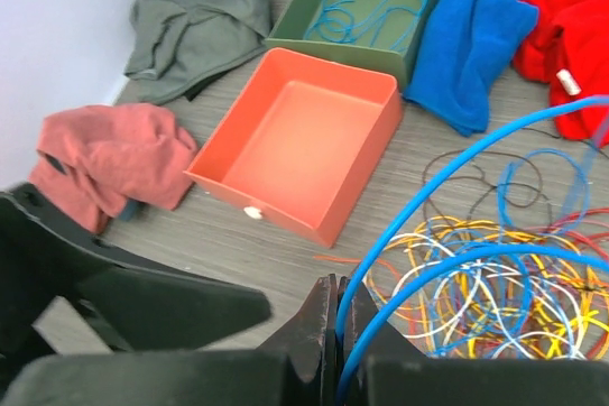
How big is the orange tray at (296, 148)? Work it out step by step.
Real span ~ 20.5 cm
Edges: (254, 217), (338, 64)
Apparent span = sqrt((338 - 254)**2 + (217 - 64)**2) = 175 px
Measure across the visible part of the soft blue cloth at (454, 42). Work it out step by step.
Real span ~ 10.3 cm
Edges: (425, 28), (505, 66)
Apparent span = sqrt((505 - 425)**2 + (66 - 28)**2) = 89 px
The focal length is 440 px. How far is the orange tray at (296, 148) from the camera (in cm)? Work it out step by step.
Depth = focal length * real span / apparent span = 440 * 20.5 / 175 = 51.5 cm
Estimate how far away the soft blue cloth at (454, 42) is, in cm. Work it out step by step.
Depth = focal length * real span / apparent span = 440 * 10.3 / 89 = 50.9 cm
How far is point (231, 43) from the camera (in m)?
0.62
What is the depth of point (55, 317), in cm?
55.1
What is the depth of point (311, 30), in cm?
62.0
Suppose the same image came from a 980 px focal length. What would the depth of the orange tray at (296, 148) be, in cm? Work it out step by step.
Depth = focal length * real span / apparent span = 980 * 20.5 / 175 = 114.8 cm
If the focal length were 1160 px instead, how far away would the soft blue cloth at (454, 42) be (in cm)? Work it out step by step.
Depth = focal length * real span / apparent span = 1160 * 10.3 / 89 = 134.2 cm
